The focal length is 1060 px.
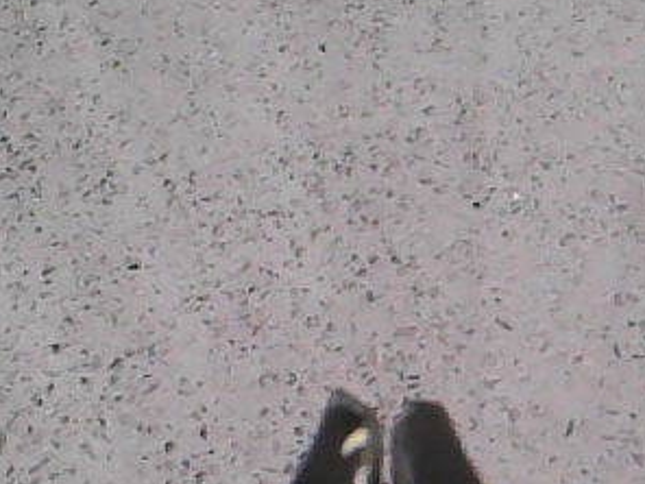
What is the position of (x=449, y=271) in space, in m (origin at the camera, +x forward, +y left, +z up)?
(0.249, -0.030, -0.007)

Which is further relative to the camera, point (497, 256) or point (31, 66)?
point (31, 66)

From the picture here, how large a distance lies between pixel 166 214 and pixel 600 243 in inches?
4.19

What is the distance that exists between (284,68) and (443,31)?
1.84 inches

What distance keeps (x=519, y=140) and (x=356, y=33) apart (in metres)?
0.062

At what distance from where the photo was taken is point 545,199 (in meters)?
0.259

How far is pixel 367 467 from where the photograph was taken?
9.9 cm

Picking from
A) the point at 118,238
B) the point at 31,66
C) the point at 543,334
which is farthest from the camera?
the point at 31,66

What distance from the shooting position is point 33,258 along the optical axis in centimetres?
26.5

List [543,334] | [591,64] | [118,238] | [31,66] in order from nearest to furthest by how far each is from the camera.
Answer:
[543,334]
[118,238]
[591,64]
[31,66]

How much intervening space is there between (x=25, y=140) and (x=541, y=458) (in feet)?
0.524

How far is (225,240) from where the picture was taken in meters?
0.262

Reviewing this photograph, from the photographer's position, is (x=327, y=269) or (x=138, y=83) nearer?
(x=327, y=269)

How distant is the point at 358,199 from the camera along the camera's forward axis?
26.5cm

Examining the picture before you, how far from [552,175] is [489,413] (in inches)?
2.70

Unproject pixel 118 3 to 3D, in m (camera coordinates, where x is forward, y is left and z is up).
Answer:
(0.322, 0.061, 0.072)

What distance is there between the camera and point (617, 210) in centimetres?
25.5

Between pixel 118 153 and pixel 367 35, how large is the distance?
78 mm

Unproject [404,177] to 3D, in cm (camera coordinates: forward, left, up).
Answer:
(26.8, -2.1, 1.6)

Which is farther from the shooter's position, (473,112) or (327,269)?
(473,112)

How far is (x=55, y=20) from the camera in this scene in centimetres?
32.0

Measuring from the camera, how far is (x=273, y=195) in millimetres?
269

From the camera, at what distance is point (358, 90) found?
0.289 meters
